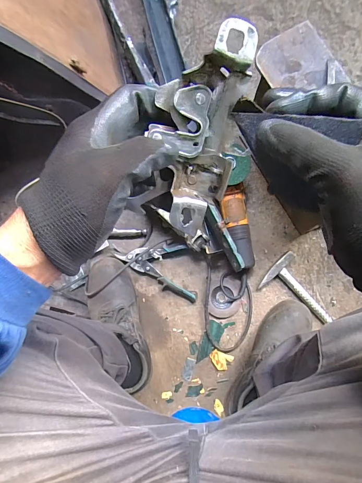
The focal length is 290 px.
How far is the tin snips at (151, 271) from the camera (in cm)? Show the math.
Opposite edges: (113, 249), (196, 296)
Real size ≈ 23.5 cm
Apparent size = √((196 − 113)² + (296 − 249)²) = 95 px
Distance = focal length × real size / apparent size = 290 × 23.5 / 95 = 71.7 cm
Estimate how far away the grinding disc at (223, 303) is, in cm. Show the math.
Opposite edges: (225, 278), (225, 319)
Real size ≈ 10.0 cm
Apparent size = 319 − 278 = 41 px
Distance = focal length × real size / apparent size = 290 × 10.0 / 41 = 70.7 cm
